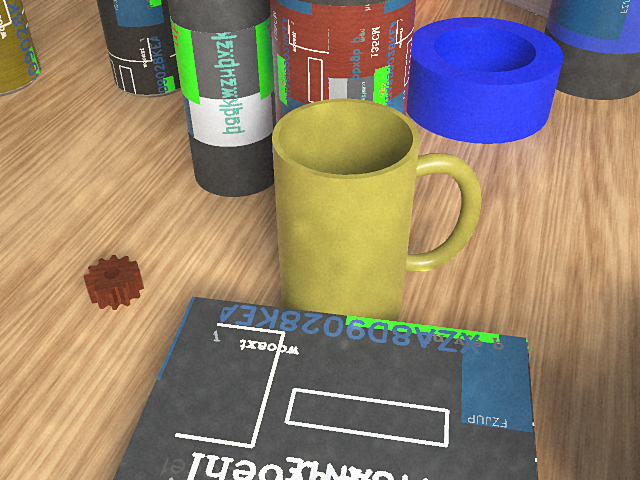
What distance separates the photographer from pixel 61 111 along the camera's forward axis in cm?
53.9

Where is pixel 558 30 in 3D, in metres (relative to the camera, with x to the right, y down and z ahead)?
(0.189, -0.166, 0.539)

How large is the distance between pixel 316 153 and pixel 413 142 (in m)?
0.062

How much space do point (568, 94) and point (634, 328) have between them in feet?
0.837

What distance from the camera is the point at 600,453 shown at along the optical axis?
309mm

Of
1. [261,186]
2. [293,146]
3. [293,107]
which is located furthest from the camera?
[261,186]

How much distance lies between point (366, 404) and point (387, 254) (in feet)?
0.231

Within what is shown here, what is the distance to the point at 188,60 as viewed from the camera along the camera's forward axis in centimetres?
39.6

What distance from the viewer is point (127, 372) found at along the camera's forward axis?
345mm

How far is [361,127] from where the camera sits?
0.341 meters

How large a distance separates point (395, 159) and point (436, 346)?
3.68 inches

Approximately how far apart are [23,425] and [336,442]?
0.152 m

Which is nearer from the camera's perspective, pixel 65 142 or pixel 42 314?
pixel 42 314

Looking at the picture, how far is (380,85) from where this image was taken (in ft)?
1.152

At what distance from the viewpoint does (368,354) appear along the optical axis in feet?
1.044

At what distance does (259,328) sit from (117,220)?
156 millimetres

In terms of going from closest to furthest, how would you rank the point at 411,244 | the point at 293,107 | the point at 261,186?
the point at 293,107 → the point at 411,244 → the point at 261,186

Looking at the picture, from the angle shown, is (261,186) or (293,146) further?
(261,186)

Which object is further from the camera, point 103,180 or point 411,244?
point 103,180

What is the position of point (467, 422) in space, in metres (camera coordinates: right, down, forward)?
(0.063, 0.078, 0.290)

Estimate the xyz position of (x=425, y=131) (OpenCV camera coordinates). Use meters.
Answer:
(0.080, -0.082, 0.514)

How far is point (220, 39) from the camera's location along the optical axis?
0.381 metres

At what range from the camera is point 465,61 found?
0.560 m
